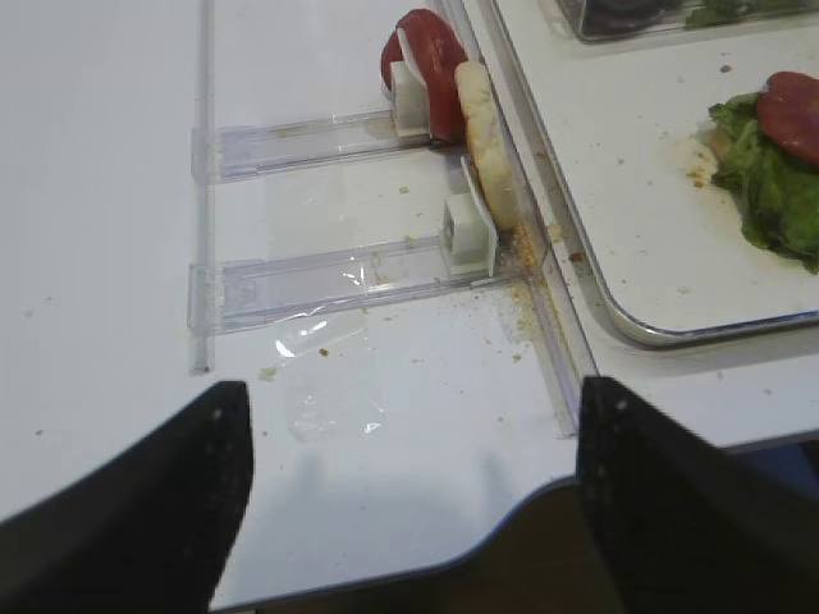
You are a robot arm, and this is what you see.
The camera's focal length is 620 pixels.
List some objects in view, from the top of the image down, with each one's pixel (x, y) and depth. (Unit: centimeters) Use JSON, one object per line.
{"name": "red tomato slice", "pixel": [437, 50], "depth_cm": 34.3}
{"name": "red tomato slice", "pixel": [788, 111], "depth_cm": 33.4}
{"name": "bread slice", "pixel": [485, 146], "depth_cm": 27.5}
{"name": "green lettuce", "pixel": [777, 192], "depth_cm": 32.6}
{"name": "clear plastic container", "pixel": [312, 202], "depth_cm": 35.9}
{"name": "white tray", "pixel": [668, 253], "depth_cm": 32.9}

